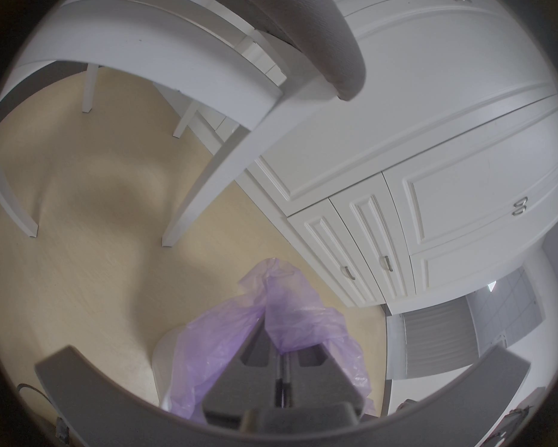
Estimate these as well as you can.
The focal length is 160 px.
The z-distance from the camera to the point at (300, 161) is 450 millimeters.
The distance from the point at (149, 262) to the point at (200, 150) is 413 millimeters.
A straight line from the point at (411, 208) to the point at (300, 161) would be 395 millimeters long.
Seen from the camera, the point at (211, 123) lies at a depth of 446 millimeters.
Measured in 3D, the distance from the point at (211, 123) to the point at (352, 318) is 1340 millimeters.
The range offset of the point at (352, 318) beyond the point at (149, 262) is 643 millimeters.
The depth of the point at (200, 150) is 498 millimeters.
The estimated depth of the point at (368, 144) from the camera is 354 millimeters.
